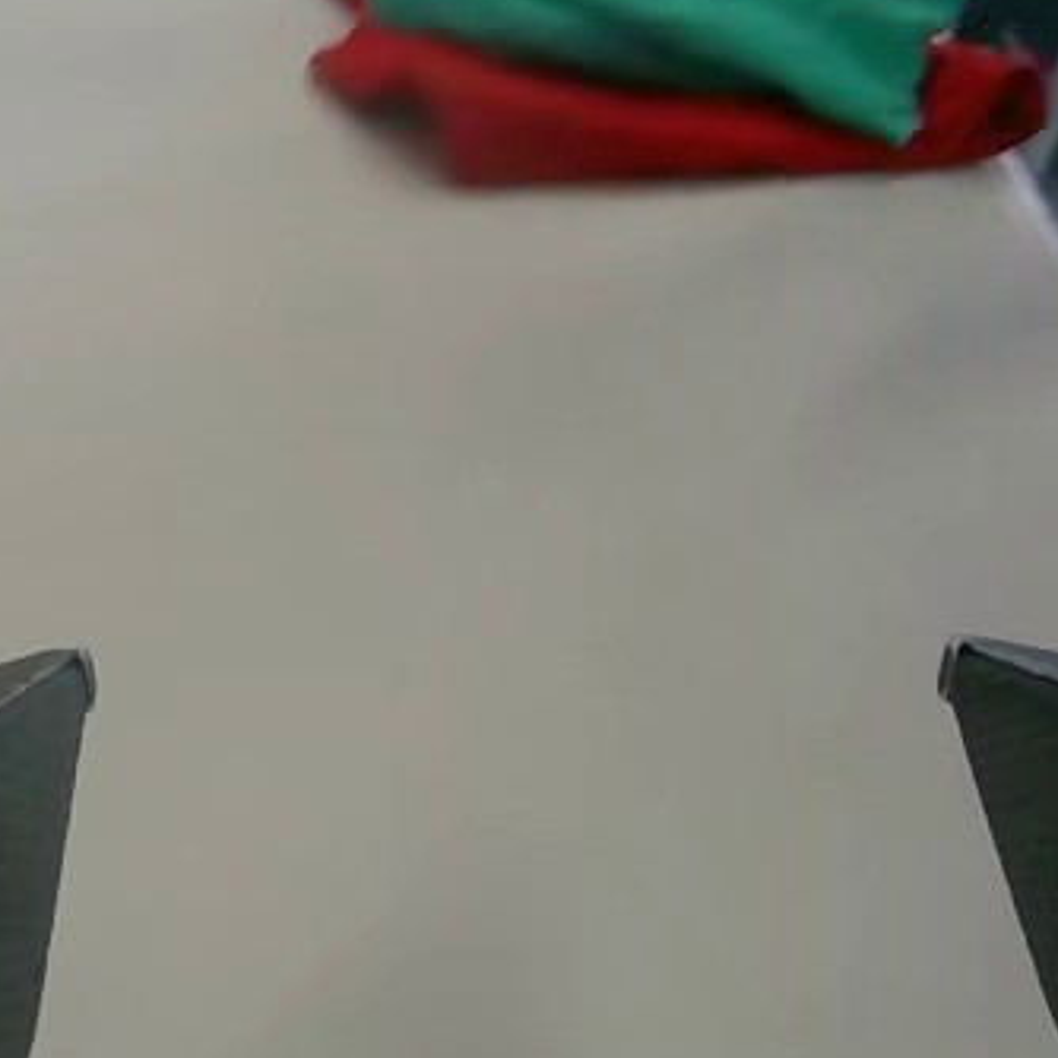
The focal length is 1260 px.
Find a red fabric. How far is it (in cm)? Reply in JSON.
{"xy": [511, 125], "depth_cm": 35.4}
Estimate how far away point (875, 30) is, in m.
0.39
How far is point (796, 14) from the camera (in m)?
0.39
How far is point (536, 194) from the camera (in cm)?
36.0
